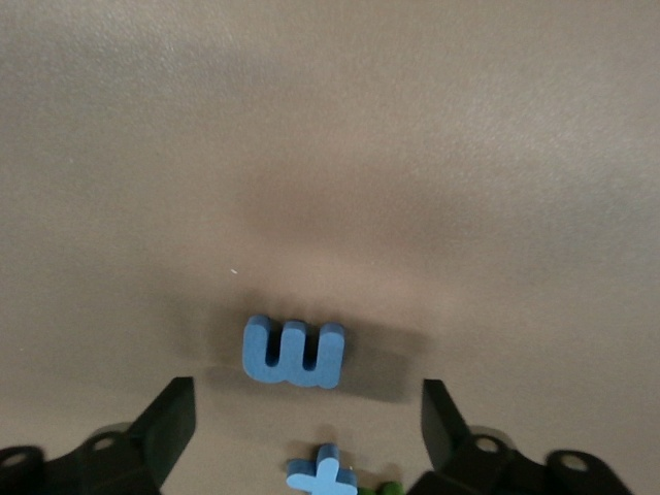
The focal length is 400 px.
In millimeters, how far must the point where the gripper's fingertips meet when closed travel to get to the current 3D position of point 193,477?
61

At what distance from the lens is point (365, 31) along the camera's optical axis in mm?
119

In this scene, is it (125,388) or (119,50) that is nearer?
(119,50)

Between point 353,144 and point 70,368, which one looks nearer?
point 353,144

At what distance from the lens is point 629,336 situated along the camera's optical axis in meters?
0.149

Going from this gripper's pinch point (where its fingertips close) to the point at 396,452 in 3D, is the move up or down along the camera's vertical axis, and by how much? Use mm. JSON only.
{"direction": "down", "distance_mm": 21}

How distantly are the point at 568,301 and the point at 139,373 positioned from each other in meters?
0.164

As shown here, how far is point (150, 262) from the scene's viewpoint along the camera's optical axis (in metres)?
0.141

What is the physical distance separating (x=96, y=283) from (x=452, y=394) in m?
0.141

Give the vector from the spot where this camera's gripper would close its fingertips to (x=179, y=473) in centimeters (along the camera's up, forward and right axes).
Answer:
(-3.3, 0.5, -5.5)

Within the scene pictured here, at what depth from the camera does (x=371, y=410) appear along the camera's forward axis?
16.0 centimetres

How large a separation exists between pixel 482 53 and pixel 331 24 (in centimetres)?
4.6

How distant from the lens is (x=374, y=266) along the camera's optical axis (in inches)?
5.56

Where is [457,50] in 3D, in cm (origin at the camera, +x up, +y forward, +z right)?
(6.1, 12.0, 3.8)

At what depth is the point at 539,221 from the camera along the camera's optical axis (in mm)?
136

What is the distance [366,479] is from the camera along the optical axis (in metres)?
0.171

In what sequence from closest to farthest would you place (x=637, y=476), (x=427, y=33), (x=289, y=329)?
(x=427, y=33), (x=289, y=329), (x=637, y=476)

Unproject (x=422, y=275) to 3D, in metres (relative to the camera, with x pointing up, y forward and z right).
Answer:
(-0.009, 0.142, 0.032)

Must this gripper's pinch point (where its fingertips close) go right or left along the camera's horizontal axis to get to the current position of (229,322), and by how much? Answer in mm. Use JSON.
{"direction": "left", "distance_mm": 28}

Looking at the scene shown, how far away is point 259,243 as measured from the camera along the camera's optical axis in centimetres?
13.9

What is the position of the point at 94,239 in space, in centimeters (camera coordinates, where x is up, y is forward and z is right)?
(0.4, 13.9, -8.3)

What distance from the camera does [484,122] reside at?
0.414 feet

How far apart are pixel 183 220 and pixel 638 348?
175 millimetres

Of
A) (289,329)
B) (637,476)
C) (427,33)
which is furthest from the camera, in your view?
(637,476)

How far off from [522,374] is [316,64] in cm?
13.5

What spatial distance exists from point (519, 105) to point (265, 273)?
0.328 feet

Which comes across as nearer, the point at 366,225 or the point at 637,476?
the point at 366,225
